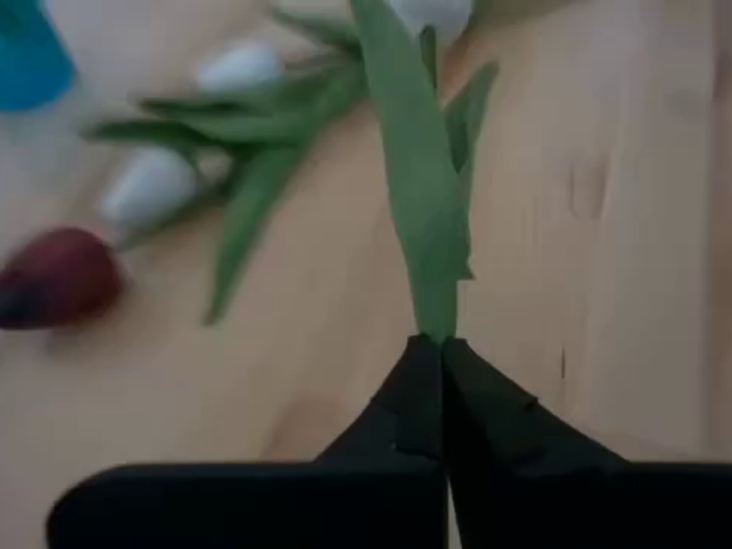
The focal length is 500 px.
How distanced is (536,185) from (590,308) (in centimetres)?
6.4

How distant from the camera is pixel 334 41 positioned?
28.8cm

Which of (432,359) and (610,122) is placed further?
(610,122)

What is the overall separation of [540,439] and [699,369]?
136 millimetres

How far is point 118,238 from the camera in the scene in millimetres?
222

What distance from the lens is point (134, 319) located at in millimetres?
198

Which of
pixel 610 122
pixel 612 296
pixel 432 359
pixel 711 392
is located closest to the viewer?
pixel 432 359

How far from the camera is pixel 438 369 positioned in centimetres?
8.7

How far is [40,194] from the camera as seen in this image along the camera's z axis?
0.24 meters

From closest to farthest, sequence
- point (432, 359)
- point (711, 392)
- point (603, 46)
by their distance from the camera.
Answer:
point (432, 359) → point (711, 392) → point (603, 46)

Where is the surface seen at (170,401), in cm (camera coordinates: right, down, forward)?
(-6.9, 4.5, 17.7)

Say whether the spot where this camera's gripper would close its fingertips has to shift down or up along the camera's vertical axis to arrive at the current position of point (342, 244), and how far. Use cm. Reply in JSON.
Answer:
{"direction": "up", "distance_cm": 3.2}

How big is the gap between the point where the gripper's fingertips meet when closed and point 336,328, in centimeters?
8.2

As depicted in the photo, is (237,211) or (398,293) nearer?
(398,293)

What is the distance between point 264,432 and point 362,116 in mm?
160

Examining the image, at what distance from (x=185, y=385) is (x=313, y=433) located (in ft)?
0.17

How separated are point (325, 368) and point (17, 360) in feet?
0.39

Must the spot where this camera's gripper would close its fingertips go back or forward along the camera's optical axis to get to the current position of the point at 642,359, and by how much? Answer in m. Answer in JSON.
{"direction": "forward", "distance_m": 0.057}

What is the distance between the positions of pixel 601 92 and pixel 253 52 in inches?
6.94

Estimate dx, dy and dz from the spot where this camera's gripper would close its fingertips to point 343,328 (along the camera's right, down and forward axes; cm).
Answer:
(-2.5, 0.0, 7.7)

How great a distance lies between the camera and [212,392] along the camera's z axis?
0.582 feet

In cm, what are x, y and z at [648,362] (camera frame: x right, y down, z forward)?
(9.8, 3.1, 16.4)

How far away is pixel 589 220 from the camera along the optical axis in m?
0.20

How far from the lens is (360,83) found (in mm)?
263

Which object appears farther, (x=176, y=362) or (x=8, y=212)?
(x=8, y=212)

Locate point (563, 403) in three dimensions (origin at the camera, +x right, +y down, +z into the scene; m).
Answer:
(0.066, 0.043, 0.160)

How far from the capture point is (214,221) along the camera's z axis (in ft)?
0.73
